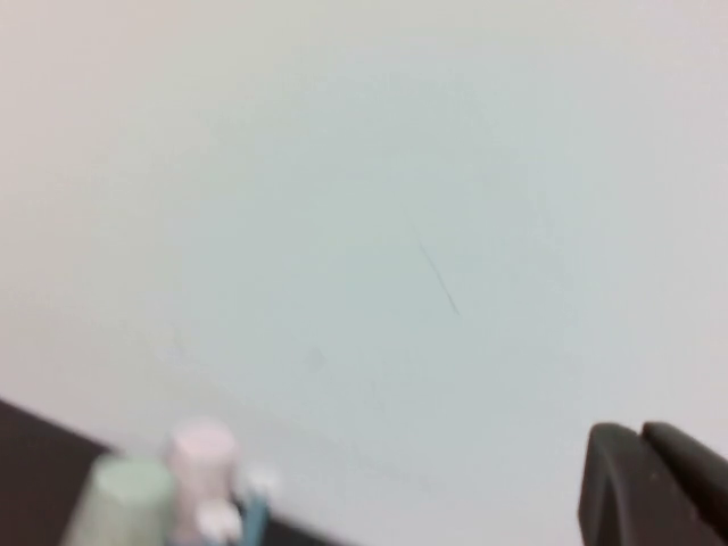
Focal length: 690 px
Query: Could you estimate how far pixel <199, 274> is from the camera in meters? Roughly is fine. Digits only.
Result: 0.59
Query: Check: pixel <282, 100> nearer than 0.3 m to camera? Reply YES or NO.
Result: NO
Query: Next, the distance between pixel <282, 100> and pixel <217, 281>. I need it in meters. Roughly is fine. Digits only.
Result: 0.16
Query: How far into the scene is pixel <357, 263>, counting from the camera in meters? Roughly is fine. Digits only.
Result: 0.55
Query: Tell me how far it is between pixel <357, 263> and pixel <284, 446>. I need it in meters. Roughly is fine. Digits only.
Result: 0.17
